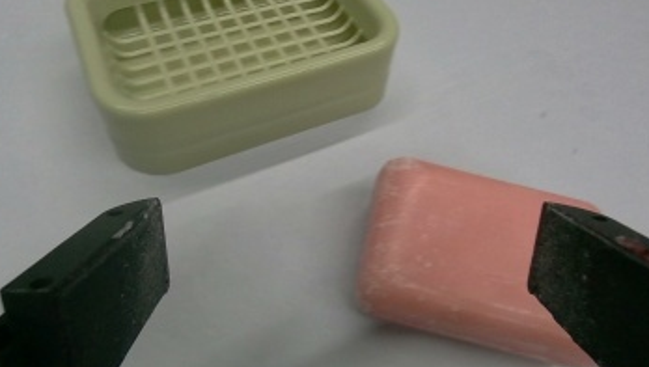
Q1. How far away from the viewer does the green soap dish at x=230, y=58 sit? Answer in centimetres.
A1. 17.0 centimeters

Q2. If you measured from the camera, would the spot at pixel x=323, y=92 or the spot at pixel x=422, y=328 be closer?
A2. The spot at pixel x=422, y=328

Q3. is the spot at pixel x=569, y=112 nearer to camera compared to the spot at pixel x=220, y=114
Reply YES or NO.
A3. NO

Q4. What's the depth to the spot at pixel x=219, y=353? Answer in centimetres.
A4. 12.6 centimeters

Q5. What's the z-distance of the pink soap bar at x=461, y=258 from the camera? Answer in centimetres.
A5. 12.2 centimeters

